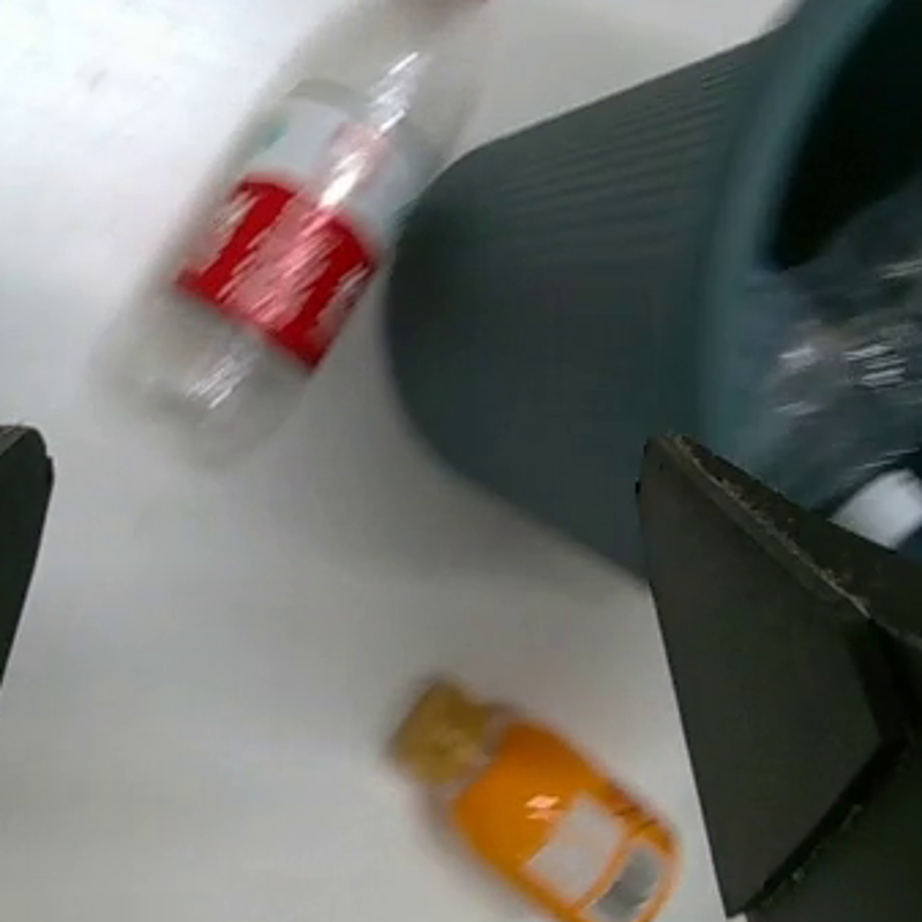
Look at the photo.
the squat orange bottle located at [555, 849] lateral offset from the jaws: right 7.7cm
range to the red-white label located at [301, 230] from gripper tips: 23.0cm
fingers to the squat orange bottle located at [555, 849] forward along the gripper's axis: 2.9cm
